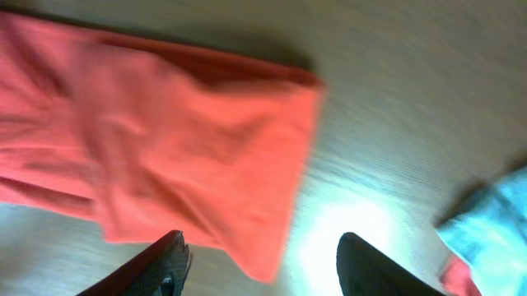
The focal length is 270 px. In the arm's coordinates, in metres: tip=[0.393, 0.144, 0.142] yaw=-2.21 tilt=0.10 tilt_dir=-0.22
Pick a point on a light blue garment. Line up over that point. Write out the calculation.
Light blue garment: pixel (483, 233)
Going straight down, the gripper lands at: (268, 137)
Gap right in the image ≈ 0.193 m
Gap up in the image ≈ -0.086 m
Image right, in the arm's axes = (cos(yaw), sin(yaw)) = (cos(-2.21), sin(-2.21)) = (-0.597, -0.803)
Image up, in the arm's axes = (-sin(yaw), cos(yaw)) = (0.803, -0.597)
Move = gap right · image right + gap up · image up = 0.193 · (-0.597, -0.803) + (-0.086) · (0.803, -0.597) = (-0.184, -0.104) m
Goal = tip + move = (0.393, 0.144) + (-0.184, -0.104) = (0.209, 0.040) m
Distance to move = √((-0.184)² + (-0.104)²) = 0.211 m
Lined up before moving (within 0.02 m)? 0.211 ≥ 0.02, so no
